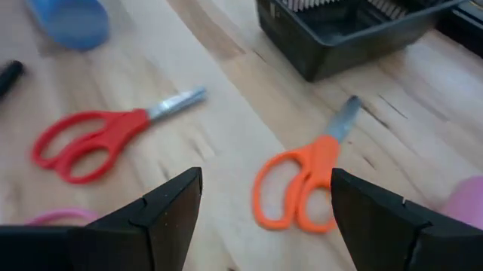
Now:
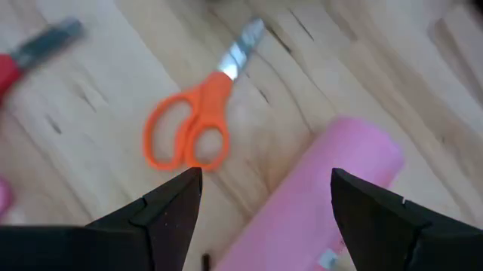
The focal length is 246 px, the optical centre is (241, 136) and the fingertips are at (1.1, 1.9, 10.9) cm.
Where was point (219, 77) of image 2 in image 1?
[327, 139]
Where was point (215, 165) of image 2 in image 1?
[327, 227]
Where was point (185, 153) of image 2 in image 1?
[298, 211]
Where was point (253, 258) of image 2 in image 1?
out of view
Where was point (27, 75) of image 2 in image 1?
[153, 128]
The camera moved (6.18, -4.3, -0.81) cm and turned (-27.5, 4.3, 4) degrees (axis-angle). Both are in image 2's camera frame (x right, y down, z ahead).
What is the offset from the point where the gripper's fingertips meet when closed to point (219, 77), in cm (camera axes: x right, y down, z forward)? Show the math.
Same point in image 1: (327, 139)
Lens distortion: small
With the camera's turn undone = (327, 139) rotated by (27.5, -4.3, -4) degrees = (311, 7)
Disparity in x = 311 − 219 = 92 px
Pixels from centre = 311 − 241 = 70 px
Depth = (focal length × move right − pixels from centre × move ahead) ÷ disparity = (246 × 6.18 − 70 × (-0.81)) ÷ 92 = (1520.28 − (-56.7)) ÷ 92 = 1576.98 ÷ 92 = 17.1 cm
Right of the camera = (x − centre x) × depth ÷ focal length = (219 − 241) × 17.1 ÷ 246 = -1.5 cm
Down from the camera = (y − centre y) × depth ÷ focal length = (77 − 136) × 17.1 ÷ 246 = -4.1 cm
Offset = (right, down, depth) − fingertips = (-1.5, -4.1, 17.1) − (1.1, 1.9, 10.9) = (-2.6, -6.0, 6.2) cm
Between the fingers? no
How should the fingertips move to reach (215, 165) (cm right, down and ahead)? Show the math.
Same point in image 1: (327, 227)
Lens distortion: small
With the camera's turn undone = (327, 227) rotated by (27.5, -4.3, -4) degrees = (305, 99)
Disparity in x = 305 − 215 = 90 px
Pixels from centre = 305 − 241 = 64 px
Depth = (focal length × move right − pixels from centre × move ahead) ÷ disparity = (246 × 6.18 − 64 × (-0.81)) ÷ 90 = (1520.28 − (-51.84)) ÷ 90 = 1572.12 ÷ 90 = 17.5 cm
Right of the camera = (x − centre x) × depth ÷ focal length = (215 − 241) × 17.5 ÷ 246 = -1.8 cm
Down from the camera = (y − centre y) × depth ÷ focal length = (165 − 136) × 17.5 ÷ 246 = 2.1 cm
Offset = (right, down, depth) − fingertips = (-1.8, 2.1, 17.5) − (1.1, 1.9, 10.9) = (-2.9, 0.2, 6.6) cm
Between the fingers? no
